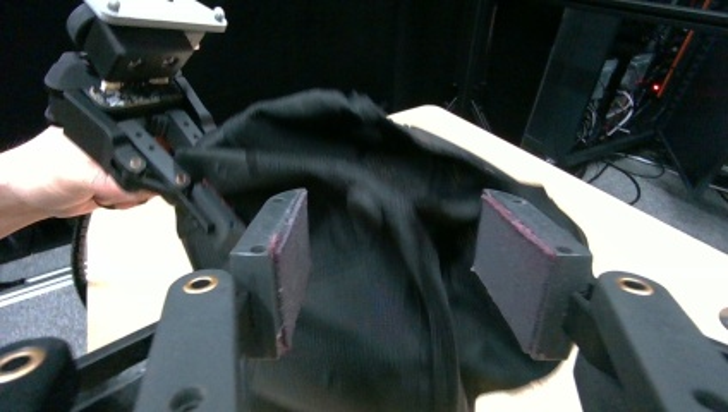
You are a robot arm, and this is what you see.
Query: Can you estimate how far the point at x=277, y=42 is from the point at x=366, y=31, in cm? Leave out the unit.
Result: 28.9
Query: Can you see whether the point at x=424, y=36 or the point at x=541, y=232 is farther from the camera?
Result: point at x=424, y=36
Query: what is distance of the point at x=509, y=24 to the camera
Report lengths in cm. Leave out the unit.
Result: 125.0
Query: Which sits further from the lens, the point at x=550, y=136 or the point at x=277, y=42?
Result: point at x=550, y=136
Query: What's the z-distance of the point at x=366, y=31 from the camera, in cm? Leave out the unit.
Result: 114.7
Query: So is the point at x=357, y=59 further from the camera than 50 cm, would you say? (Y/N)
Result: Y
